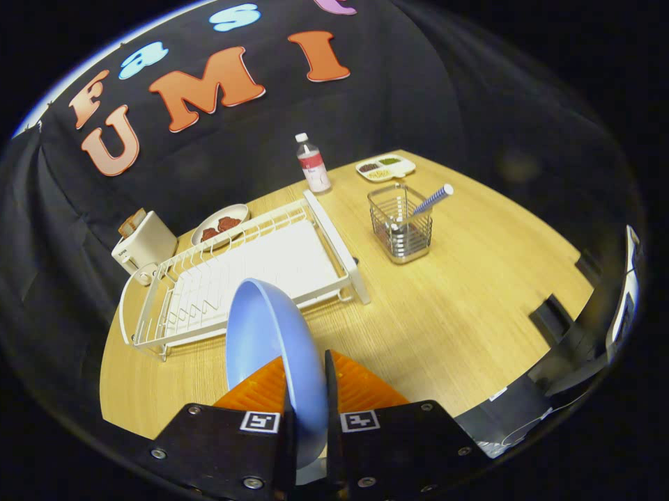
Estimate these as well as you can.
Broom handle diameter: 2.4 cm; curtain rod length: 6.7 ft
1. Is the white dish rack located at (247, 271) or is the spot located at (424, 204) the farther one from the camera?
I think the white dish rack.
2. From the camera's point of view, is point (474, 214) more than 90 cm away? Answer yes or no.
No.
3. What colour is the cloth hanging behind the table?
Black
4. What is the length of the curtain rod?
6.7 ft
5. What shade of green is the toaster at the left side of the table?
It isn't green; it's white.
6. what is distance between the wooden table located at (456, 313) and point (299, 140)
A rough figure will do.
Best guess: 51 cm.
7. Give the depth of the wooden table located at (456, 313) relative to the camera. A rough figure will do.
Close to 25 cm.
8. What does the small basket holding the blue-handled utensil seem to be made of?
Metal wire
